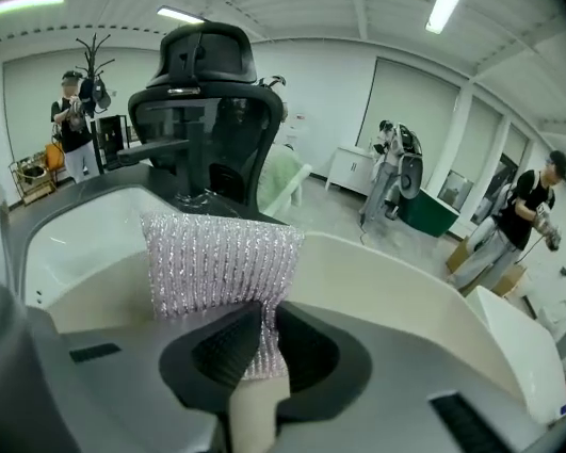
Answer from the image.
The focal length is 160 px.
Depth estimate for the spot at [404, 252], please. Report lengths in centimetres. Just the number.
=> 169.3
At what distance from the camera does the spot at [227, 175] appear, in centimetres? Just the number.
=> 58.0
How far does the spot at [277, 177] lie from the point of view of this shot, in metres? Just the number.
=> 0.757
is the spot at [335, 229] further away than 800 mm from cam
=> Yes
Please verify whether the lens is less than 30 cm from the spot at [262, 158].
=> No
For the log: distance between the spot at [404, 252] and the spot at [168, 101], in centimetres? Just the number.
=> 234.6
